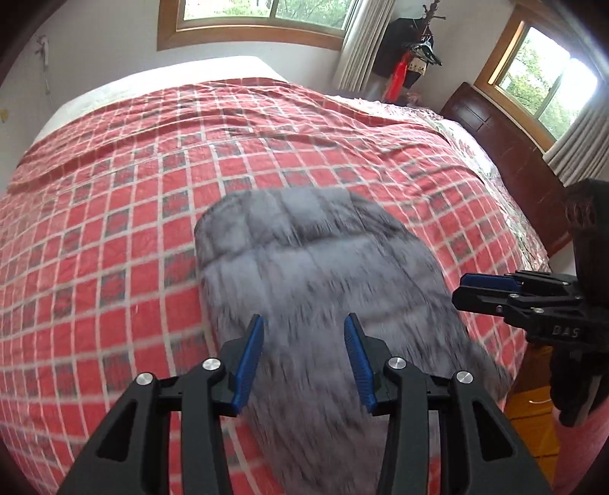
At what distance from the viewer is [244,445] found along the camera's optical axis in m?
0.169

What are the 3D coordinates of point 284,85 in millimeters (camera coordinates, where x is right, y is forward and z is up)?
(-59, 558, 523)

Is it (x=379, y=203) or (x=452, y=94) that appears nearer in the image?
(x=379, y=203)

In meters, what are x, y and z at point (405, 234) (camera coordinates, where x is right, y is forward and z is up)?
(0.099, 0.212, 0.024)

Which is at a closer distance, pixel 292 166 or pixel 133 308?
pixel 133 308

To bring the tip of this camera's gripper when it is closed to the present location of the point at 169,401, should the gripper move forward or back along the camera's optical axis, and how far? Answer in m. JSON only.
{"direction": "back", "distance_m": 0.070}

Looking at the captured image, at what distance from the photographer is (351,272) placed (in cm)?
17.8

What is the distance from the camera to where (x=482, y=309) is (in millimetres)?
131

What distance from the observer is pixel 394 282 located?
0.589 ft

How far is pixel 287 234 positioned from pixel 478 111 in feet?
8.174

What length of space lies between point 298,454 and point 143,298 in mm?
222

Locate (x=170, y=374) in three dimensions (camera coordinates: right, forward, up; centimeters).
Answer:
(-13.5, 18.8, -11.7)

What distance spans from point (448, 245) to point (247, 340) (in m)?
0.425

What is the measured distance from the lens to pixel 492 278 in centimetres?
15.7

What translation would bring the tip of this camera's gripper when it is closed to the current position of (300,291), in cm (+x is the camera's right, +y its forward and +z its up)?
(-0.2, 3.7, 1.2)

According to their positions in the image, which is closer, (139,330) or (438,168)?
(139,330)

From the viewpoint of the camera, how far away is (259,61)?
719 mm

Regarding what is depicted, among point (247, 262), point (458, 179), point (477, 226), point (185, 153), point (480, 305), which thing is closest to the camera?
point (480, 305)

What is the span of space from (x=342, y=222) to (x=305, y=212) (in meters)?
0.034

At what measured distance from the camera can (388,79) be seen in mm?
1632

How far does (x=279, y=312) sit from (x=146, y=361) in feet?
0.541

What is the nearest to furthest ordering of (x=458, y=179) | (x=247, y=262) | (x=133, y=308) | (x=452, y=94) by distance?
(x=247, y=262) < (x=133, y=308) < (x=458, y=179) < (x=452, y=94)

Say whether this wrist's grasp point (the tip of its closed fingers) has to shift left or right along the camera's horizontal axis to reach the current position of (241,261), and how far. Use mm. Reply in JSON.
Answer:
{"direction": "left", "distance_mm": 50}

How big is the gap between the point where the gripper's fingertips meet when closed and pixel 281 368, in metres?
0.046

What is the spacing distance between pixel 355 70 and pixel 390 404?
2204mm

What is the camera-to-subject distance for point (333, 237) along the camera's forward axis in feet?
0.641

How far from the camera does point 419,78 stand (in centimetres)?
172.2
